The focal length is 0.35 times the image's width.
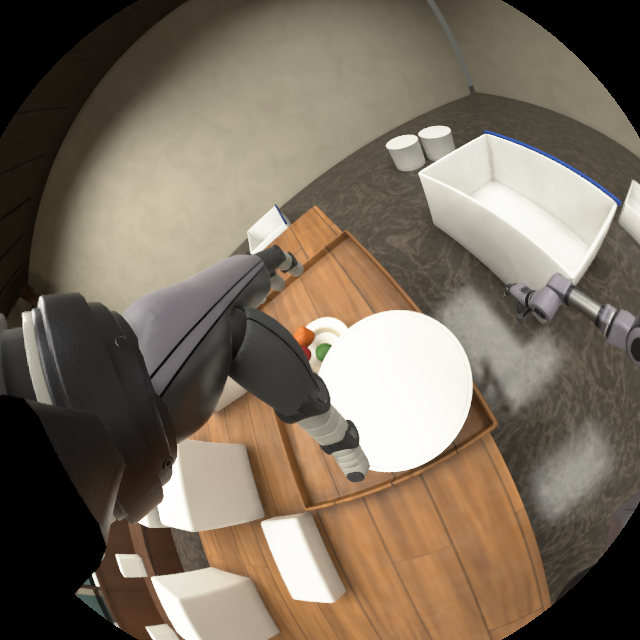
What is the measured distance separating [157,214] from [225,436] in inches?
129.83

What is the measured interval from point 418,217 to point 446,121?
2.276m

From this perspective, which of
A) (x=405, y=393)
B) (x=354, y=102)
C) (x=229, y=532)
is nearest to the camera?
(x=405, y=393)

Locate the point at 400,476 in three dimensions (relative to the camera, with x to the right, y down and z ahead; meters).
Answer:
(0.141, 0.273, 0.303)

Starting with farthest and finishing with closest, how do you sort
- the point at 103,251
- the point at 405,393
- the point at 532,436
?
the point at 103,251, the point at 532,436, the point at 405,393

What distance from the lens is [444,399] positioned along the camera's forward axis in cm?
22.5

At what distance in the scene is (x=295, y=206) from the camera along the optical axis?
278.7cm

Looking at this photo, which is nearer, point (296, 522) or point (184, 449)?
point (296, 522)

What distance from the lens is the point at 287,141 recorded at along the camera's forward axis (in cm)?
231.3

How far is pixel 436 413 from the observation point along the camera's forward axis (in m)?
0.224

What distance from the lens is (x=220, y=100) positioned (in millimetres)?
1567

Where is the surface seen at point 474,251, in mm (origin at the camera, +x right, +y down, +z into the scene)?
(1001, -444, 1148)

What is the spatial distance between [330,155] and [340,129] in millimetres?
449

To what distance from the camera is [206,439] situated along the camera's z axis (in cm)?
63.6

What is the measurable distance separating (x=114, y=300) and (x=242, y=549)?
4.538m

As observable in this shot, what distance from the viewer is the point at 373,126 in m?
2.392

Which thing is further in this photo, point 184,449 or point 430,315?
point 430,315

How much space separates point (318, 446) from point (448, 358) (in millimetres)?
325

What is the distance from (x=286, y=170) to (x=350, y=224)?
62.25 inches

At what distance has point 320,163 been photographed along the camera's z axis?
270.1 cm

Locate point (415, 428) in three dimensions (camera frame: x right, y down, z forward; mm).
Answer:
(116, 132, 230)

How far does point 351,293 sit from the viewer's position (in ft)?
1.753

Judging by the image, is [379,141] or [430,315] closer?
[430,315]
